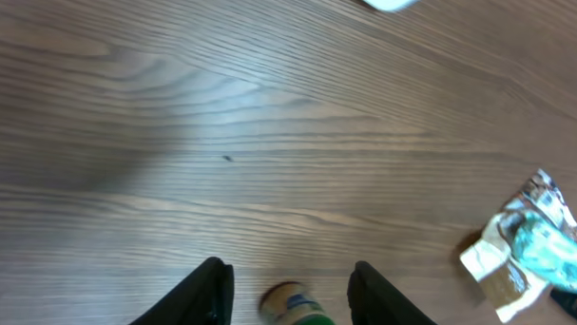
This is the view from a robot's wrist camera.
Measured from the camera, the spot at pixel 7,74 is 8.9 inches away.
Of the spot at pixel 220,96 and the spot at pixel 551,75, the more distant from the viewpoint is the spot at pixel 551,75.
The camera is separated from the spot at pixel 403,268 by 17.1 inches.
